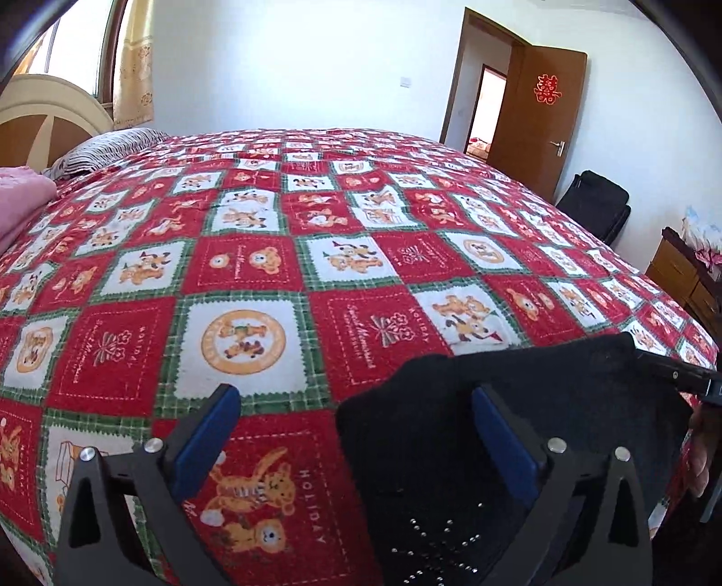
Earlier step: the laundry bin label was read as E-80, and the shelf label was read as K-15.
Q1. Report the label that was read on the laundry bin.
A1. E-80

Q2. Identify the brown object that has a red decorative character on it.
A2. It is an open door.

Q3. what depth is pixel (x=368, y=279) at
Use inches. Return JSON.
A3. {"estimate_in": 9.0}

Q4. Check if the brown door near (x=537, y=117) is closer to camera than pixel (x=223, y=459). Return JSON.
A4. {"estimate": false}

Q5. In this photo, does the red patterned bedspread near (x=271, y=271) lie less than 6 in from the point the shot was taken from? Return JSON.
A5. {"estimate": false}

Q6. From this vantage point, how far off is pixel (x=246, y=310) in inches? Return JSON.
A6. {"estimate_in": 6.8}

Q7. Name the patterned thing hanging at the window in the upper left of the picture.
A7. A curtain.

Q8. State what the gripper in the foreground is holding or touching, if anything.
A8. The gripper appears to be touching or holding a piece of black fabric with shiny studs on it.

